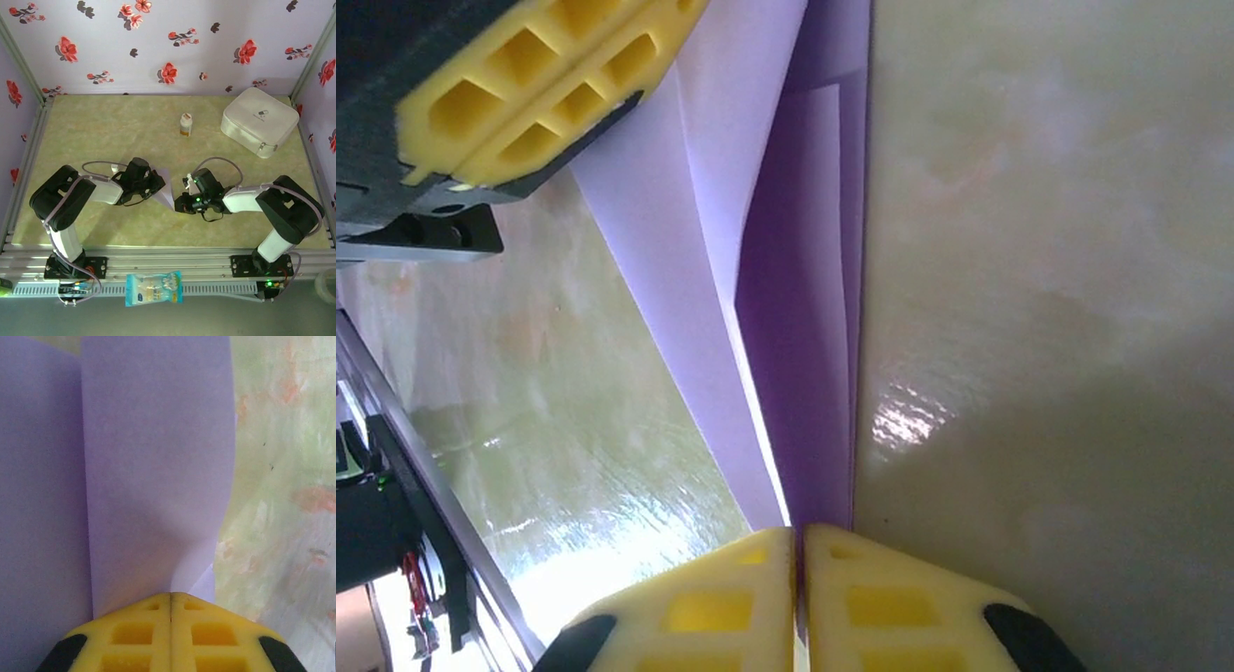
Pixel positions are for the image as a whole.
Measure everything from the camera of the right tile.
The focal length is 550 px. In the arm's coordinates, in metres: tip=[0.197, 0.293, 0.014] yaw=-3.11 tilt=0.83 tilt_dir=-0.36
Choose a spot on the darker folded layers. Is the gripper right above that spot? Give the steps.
Darker folded layers: pixel (806, 294)
Going straight down, the gripper lands at: (816, 541)
Error right in the image ≈ 0.001 m
Error up in the image ≈ 0.044 m
Image right, in the arm's axes = (cos(yaw), sin(yaw)) = (cos(-3.11), sin(-3.11)) = (-1.000, -0.032)
Image up, in the arm's axes = (-sin(yaw), cos(yaw)) = (0.032, -1.000)
Move = error right * image right + error up * image up = 0.001 * (-1.000, -0.032) + 0.044 * (0.032, -1.000) = (0.000, -0.044) m
Target = tip + move = (0.197, 0.293) + (0.000, -0.044) = (0.197, 0.249) m
Distance to move = sqrt(0.000^2 + (-0.044)^2) = 0.044 m
Lined up (within 0.02 m)? 0.044 >= 0.02, so no
